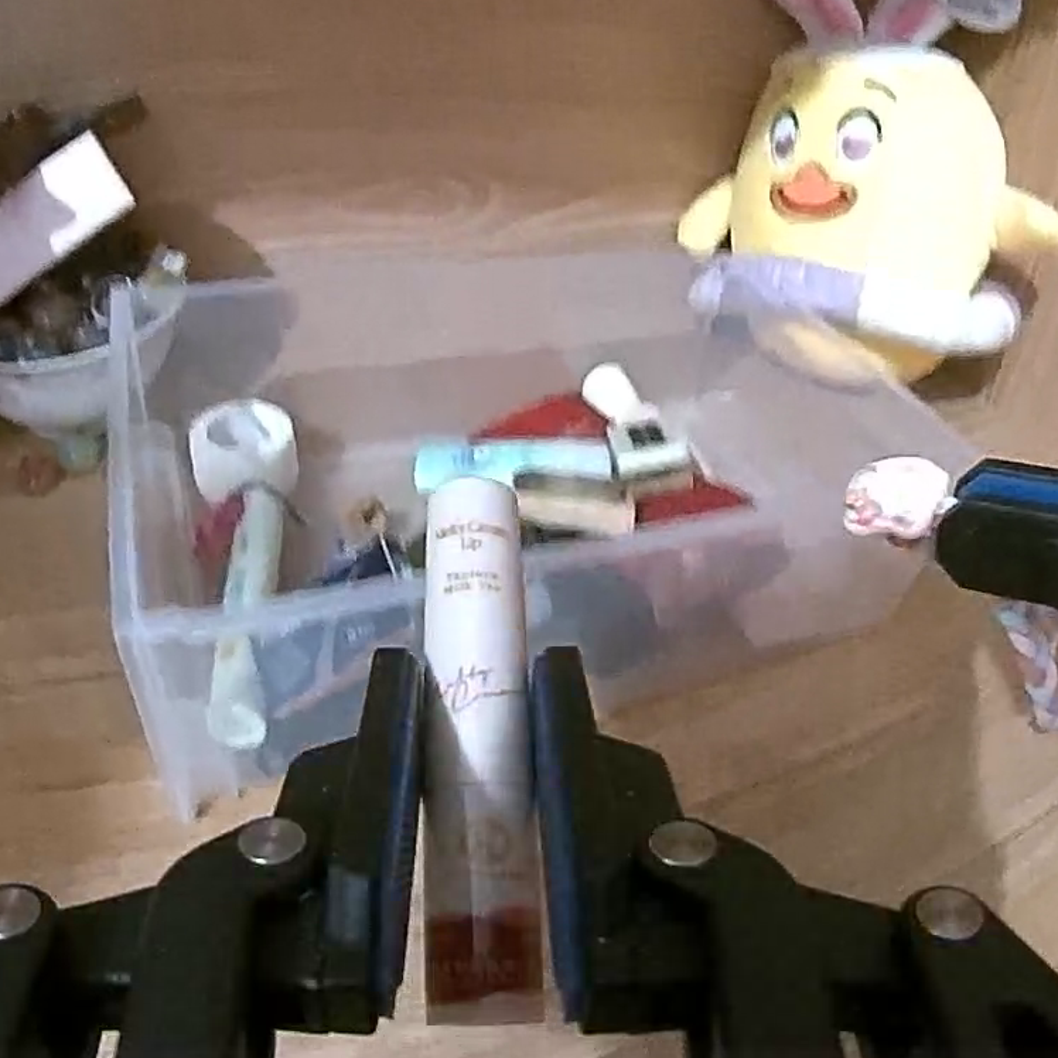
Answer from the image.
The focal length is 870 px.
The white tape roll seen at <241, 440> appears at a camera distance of 30.9 cm.
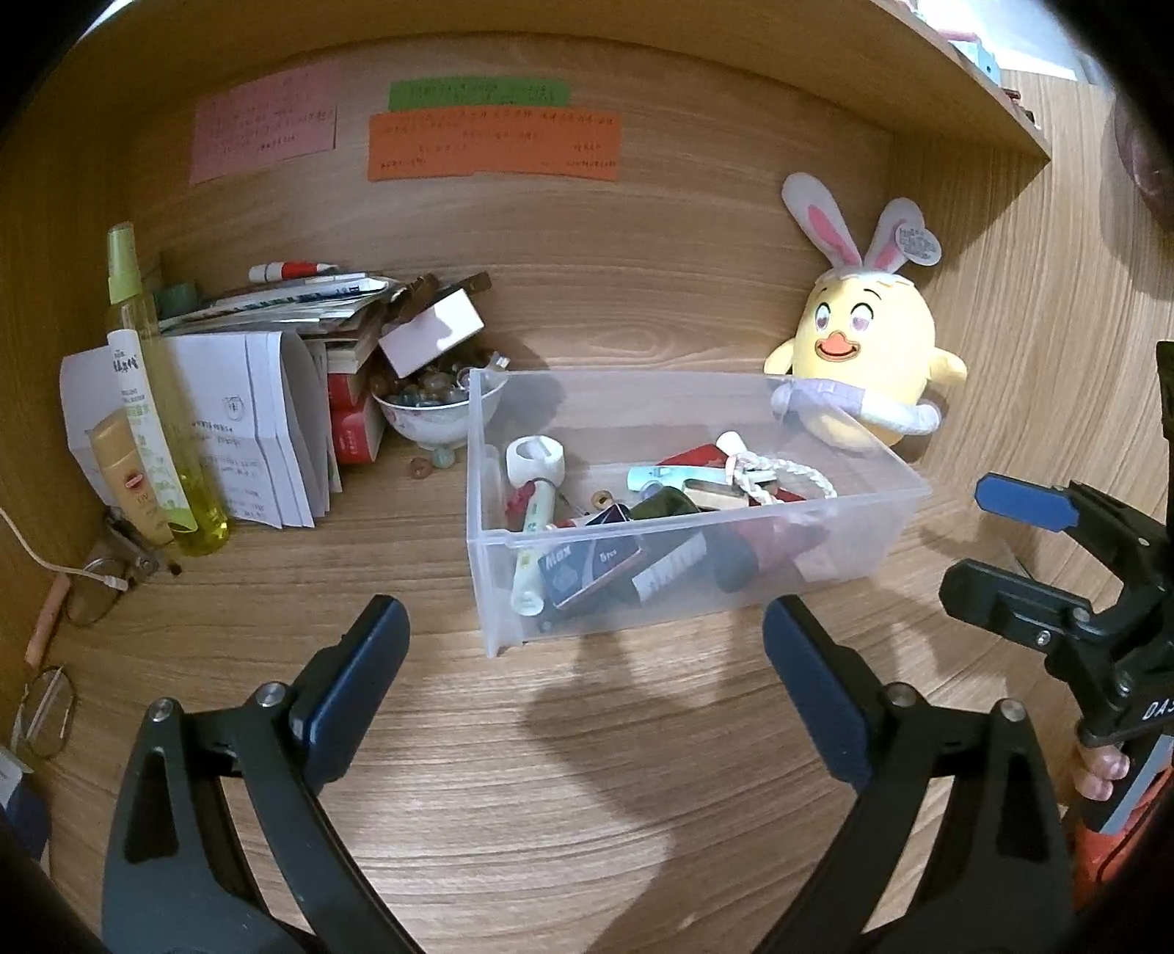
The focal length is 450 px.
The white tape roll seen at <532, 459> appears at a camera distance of 30.9 cm.
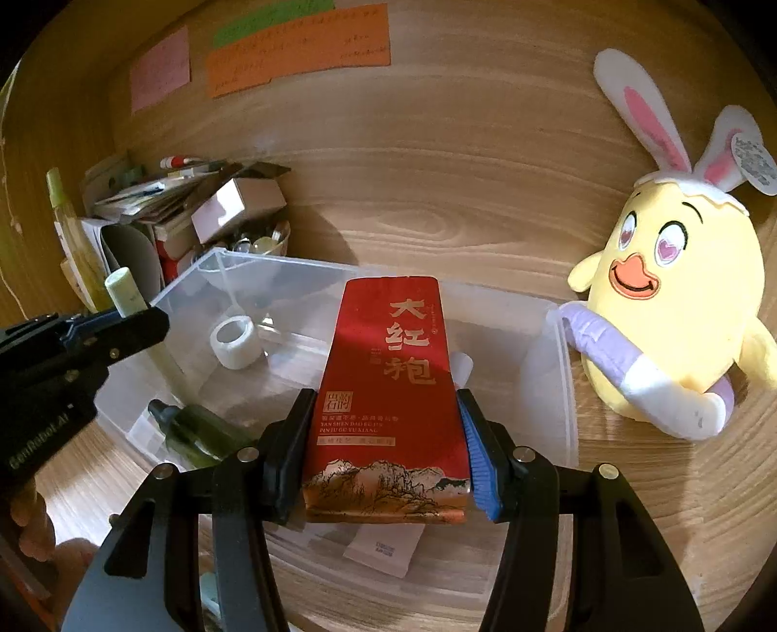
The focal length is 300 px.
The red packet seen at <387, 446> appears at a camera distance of 9.1 cm.
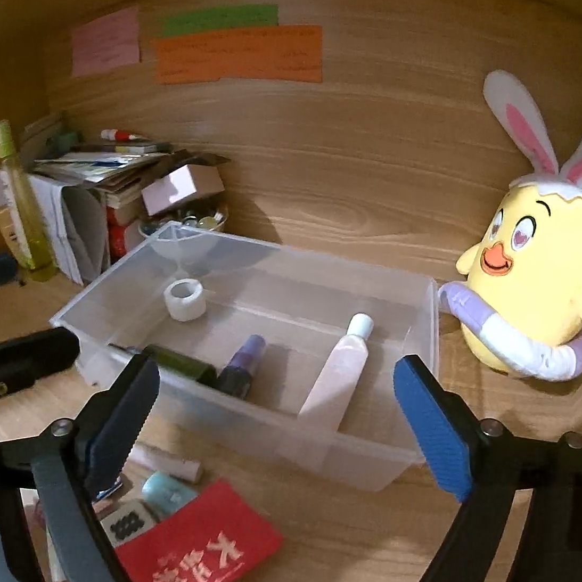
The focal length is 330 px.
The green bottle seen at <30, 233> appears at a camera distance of 33.2 cm.
